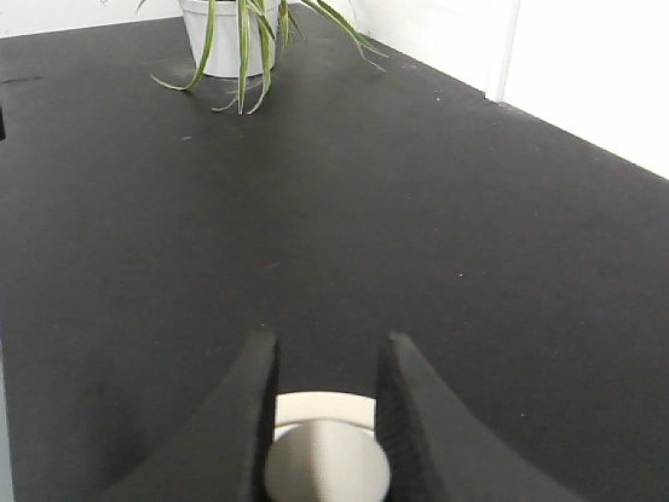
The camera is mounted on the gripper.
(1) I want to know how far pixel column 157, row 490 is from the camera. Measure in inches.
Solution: 2.8 inches
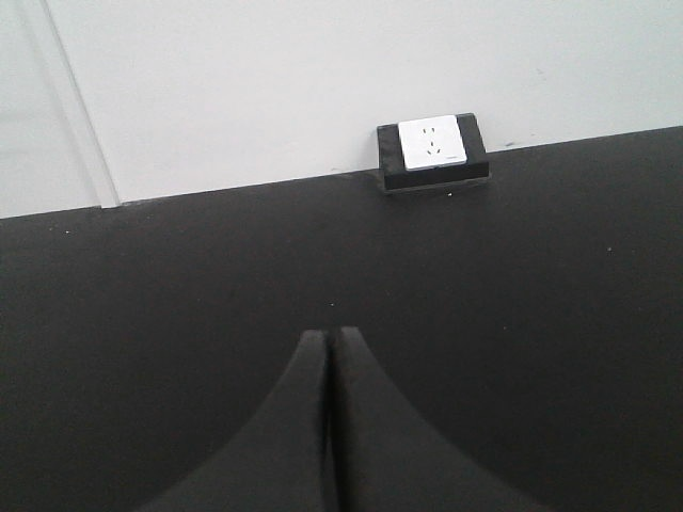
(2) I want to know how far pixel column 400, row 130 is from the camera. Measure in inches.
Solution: 30.5 inches
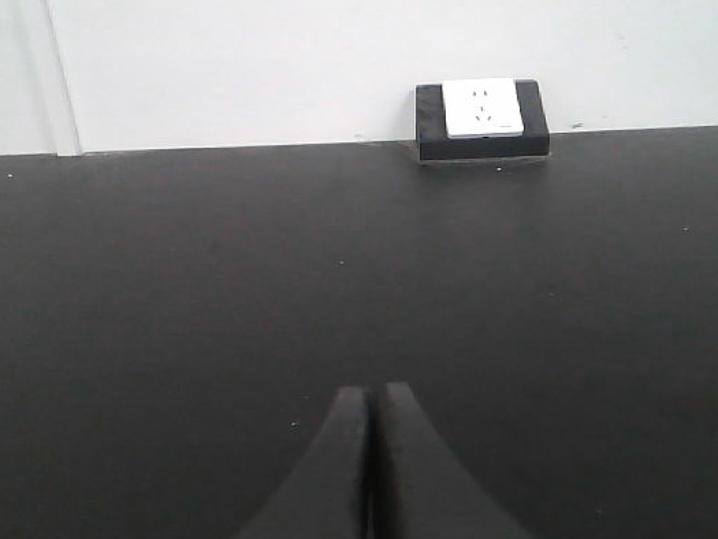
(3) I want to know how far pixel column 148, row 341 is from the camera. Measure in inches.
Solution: 18.1 inches
